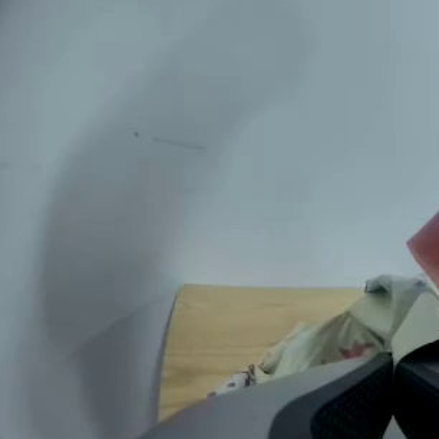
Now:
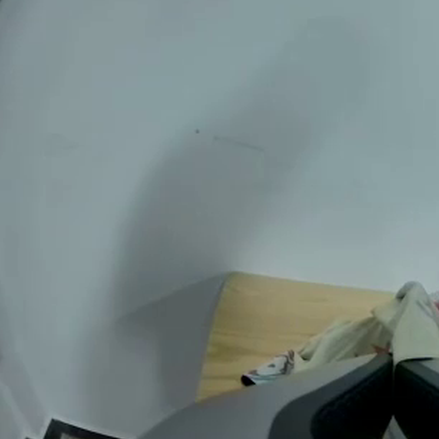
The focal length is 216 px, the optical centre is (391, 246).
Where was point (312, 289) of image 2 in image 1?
[269, 294]
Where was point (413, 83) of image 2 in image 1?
[363, 72]
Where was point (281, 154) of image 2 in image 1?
[224, 152]
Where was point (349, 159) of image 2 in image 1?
[298, 153]
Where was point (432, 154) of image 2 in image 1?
[385, 144]
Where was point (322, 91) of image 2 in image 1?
[266, 82]
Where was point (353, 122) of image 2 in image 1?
[300, 114]
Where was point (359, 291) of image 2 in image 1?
[320, 292]
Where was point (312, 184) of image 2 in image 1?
[259, 182]
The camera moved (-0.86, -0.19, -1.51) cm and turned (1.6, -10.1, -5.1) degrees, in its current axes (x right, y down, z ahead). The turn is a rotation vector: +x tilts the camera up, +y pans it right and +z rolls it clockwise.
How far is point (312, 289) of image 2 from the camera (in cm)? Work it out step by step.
Same point in image 1: (269, 294)
Lens distortion: too large to triangulate
Depth ≈ 45.2 cm
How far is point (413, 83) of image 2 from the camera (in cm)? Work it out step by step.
Same point in image 1: (363, 72)
Lens distortion: too large to triangulate
Depth ≈ 47.8 cm
